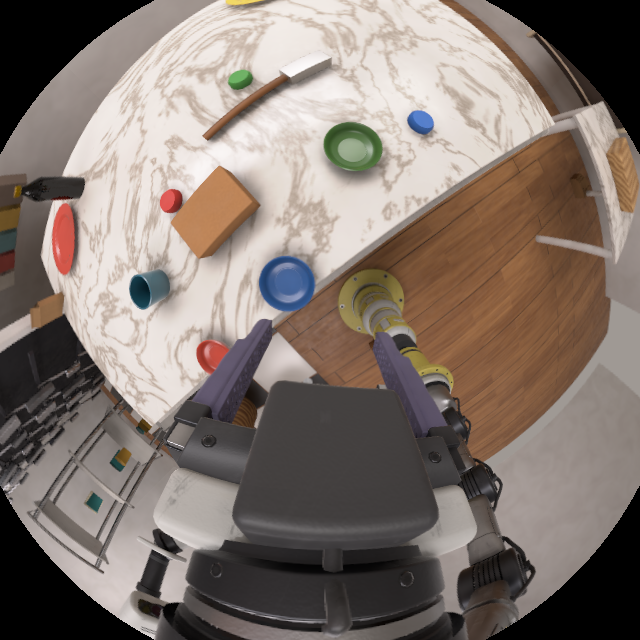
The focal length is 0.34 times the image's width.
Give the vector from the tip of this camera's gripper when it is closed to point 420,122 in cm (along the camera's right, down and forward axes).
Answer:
(18.1, -37.3, 8.0)

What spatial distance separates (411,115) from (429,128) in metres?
0.041

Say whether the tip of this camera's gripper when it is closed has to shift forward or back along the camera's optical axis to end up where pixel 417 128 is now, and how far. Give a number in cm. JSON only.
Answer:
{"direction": "forward", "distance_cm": 9.2}

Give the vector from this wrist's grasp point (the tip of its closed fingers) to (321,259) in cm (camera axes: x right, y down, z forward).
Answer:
(0.0, -12.0, 21.1)

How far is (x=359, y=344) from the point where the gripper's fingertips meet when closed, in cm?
132.8

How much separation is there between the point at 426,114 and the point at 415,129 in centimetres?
4.4

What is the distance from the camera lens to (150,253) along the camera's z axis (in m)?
0.373

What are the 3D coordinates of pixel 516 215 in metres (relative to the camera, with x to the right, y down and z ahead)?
(1.508, -0.802, 1.036)

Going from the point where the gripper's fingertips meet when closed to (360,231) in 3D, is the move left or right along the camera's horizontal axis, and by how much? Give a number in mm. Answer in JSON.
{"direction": "right", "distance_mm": 69}

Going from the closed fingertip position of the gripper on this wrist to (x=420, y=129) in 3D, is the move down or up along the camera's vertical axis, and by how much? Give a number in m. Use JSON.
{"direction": "up", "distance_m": 0.363}

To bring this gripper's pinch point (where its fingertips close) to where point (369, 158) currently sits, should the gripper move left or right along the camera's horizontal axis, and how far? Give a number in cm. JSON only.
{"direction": "right", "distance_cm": 8.3}

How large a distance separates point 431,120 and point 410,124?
4.4cm

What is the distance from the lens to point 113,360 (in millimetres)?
500

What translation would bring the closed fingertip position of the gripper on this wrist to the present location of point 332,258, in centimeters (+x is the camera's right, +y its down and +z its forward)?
(1.9, -12.2, 20.9)

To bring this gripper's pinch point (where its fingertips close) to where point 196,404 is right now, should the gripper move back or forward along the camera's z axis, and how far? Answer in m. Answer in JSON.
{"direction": "back", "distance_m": 0.098}

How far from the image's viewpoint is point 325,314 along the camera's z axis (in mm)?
1387

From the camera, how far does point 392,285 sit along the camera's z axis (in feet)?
4.119

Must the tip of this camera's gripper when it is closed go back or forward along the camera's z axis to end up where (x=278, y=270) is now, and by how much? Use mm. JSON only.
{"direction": "forward", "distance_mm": 211}

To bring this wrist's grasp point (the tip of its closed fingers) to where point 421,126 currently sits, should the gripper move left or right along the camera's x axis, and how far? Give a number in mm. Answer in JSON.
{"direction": "right", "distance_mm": 182}

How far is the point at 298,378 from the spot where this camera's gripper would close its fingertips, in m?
1.471
